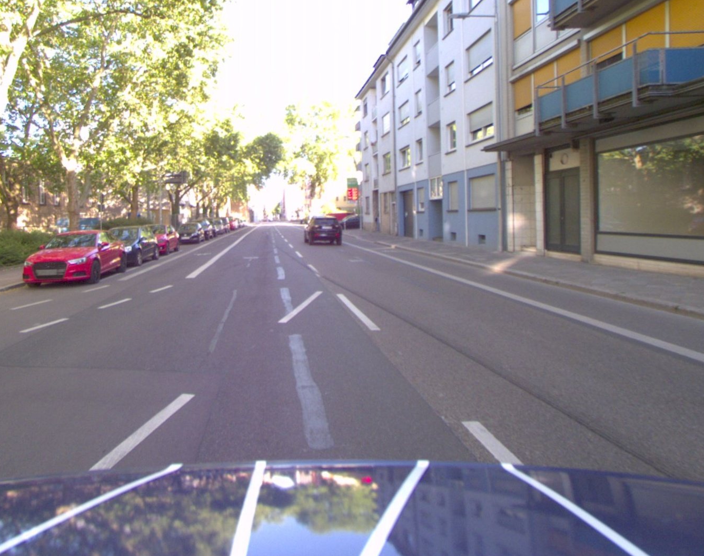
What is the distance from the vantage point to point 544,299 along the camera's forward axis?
10531 mm

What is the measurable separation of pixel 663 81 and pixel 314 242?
17.2 m

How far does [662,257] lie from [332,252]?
1240cm

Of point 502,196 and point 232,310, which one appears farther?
point 502,196

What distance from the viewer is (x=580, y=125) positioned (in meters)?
12.1

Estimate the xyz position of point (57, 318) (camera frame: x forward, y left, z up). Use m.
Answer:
(7.91, 5.30, -0.76)

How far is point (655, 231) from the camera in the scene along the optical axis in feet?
47.6

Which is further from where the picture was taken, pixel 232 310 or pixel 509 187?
pixel 509 187

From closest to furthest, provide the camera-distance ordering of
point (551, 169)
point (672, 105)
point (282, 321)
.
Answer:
point (282, 321) < point (672, 105) < point (551, 169)

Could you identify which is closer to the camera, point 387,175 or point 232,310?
point 232,310

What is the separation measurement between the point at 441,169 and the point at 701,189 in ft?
38.8

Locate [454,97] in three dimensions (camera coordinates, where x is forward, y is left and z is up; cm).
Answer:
(2247, -449, 837)

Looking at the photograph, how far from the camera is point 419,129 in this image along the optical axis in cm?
2790

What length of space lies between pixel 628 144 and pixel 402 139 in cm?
2000

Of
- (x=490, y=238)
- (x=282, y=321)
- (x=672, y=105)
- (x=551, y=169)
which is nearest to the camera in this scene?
(x=282, y=321)

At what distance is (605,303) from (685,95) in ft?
13.4

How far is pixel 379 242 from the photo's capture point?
28.8 metres

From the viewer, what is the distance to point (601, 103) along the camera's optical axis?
36.8 ft

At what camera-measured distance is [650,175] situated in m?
14.3

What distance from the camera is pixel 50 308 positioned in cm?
893

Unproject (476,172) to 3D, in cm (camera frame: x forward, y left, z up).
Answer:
(2084, -492, 446)

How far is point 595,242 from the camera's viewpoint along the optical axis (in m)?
14.3

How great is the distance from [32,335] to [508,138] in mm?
16374
